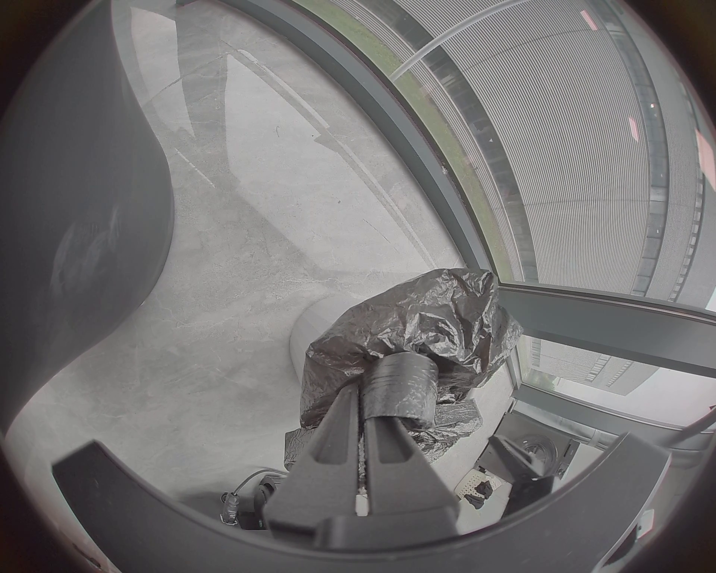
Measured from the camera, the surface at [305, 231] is 32 cm away.
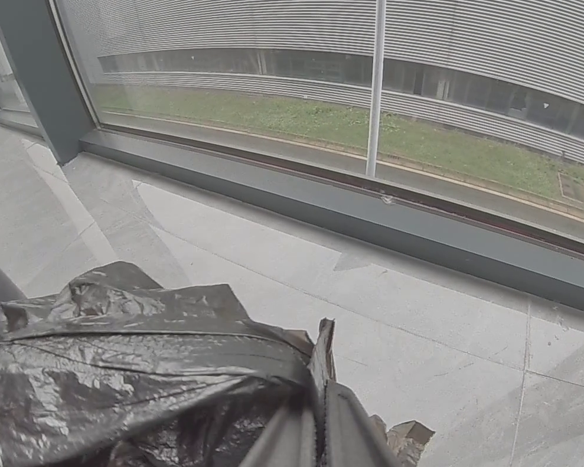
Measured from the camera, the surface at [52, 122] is 70 cm away.
